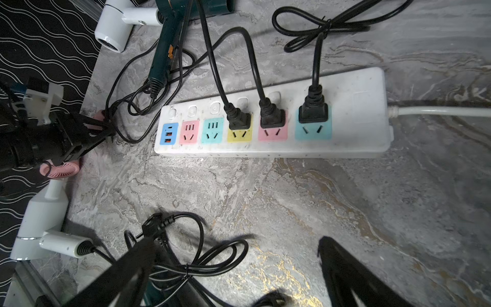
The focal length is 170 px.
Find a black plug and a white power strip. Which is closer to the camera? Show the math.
Black plug: at (273, 119), depth ≈ 18.4 cm
White power strip: at (355, 133), depth ≈ 15.9 cm
Comparison: 15.9 < 18.4
Closer: white power strip
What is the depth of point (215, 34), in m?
0.321
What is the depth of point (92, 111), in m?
0.472
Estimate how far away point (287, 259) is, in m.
0.187
